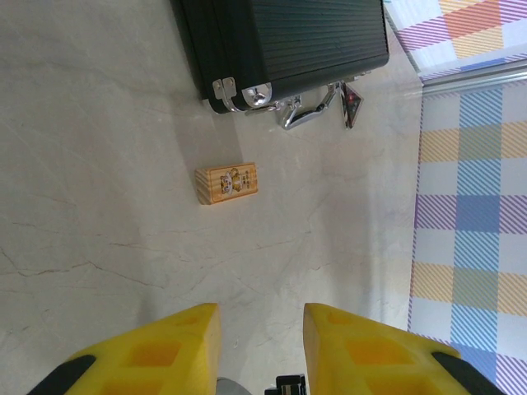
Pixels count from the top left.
Dragging the red-and-black triangle near <352, 103> to the left in the image: toward the centre or away from the centre?
=> toward the centre
If they were exactly equal in size, which would fill more of the frame: the tan wooden block near <226, 183> or the red-and-black triangle near <352, 103>?
=> the tan wooden block
In normalised coordinates running from -1 at the left edge to +1 at the right edge, is the red-and-black triangle near <352, 103>'s horizontal coordinate negative or positive?
=> positive
